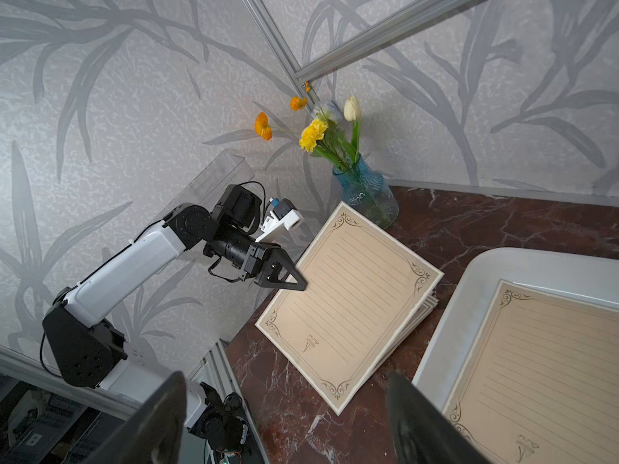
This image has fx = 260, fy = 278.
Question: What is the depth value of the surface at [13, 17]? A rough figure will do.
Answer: It's about 46 centimetres away.

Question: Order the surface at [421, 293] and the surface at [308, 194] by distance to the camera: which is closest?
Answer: The surface at [421, 293] is nearer.

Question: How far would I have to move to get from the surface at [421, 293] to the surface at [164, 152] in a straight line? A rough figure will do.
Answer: About 67 centimetres apart.

